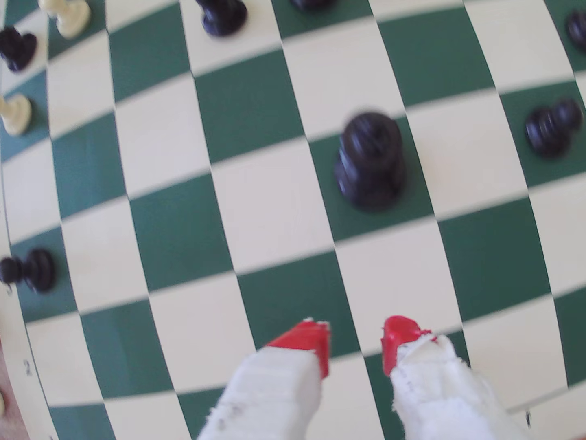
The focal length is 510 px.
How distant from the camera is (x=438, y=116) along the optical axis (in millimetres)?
171

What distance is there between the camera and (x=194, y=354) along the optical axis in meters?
0.175

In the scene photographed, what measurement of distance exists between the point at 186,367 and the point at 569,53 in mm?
194

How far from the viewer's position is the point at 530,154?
16.5 centimetres

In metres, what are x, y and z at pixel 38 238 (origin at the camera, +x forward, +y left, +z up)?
(0.187, 0.110, -0.007)

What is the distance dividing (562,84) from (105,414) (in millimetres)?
227

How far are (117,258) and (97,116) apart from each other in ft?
0.193

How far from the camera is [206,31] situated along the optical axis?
0.180 meters

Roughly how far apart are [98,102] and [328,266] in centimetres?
11.5

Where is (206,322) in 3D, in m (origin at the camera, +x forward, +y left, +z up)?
(0.175, 0.032, -0.037)

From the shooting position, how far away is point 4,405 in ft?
0.607

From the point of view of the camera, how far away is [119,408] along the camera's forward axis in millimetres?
177

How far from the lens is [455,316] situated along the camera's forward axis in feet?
0.541

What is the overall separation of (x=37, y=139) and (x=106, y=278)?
0.236 feet

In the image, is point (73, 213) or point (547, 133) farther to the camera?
point (73, 213)

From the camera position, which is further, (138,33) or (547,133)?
(138,33)

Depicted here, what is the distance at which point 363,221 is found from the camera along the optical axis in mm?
172

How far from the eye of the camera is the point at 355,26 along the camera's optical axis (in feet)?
0.577

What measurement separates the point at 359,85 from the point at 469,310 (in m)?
0.089

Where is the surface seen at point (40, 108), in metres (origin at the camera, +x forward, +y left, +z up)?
(0.192, 0.116, 0.051)
